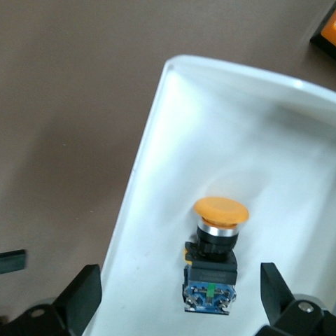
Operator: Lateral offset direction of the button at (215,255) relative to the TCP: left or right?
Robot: Right.
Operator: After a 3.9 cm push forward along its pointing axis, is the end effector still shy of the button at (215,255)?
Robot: No.
